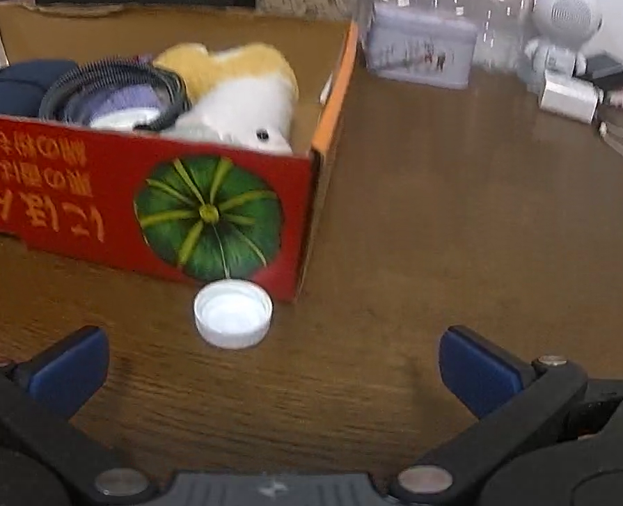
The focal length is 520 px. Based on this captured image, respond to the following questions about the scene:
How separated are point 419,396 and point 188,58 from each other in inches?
9.57

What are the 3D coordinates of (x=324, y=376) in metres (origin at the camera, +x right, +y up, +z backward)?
(0.005, -0.046, -0.189)

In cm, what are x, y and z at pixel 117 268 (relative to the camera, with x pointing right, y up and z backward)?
(-8.5, -0.8, -21.9)

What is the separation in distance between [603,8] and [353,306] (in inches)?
21.78

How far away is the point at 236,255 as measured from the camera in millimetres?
201

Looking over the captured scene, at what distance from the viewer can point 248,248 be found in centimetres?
19.8

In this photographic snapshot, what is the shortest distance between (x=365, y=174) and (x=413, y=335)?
133 mm

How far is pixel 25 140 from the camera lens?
181 mm

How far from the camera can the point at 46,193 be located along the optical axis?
19.6 cm

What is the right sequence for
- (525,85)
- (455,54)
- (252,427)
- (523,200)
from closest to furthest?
(252,427), (523,200), (455,54), (525,85)

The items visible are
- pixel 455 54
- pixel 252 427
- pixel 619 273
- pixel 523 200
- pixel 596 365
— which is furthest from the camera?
pixel 455 54

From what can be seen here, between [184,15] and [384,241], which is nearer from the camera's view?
[384,241]

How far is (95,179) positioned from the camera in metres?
0.188

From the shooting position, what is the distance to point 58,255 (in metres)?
0.220

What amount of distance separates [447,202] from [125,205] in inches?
7.31

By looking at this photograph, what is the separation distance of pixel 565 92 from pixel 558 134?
68 mm

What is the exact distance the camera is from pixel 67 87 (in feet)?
0.902

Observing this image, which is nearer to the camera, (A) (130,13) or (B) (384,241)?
(B) (384,241)

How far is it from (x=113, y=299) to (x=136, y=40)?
26.1 centimetres

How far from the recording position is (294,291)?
21.1cm

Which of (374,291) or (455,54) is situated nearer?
(374,291)

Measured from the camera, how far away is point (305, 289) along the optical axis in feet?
0.743

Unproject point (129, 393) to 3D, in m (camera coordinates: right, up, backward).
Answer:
(-0.063, -0.051, -0.171)
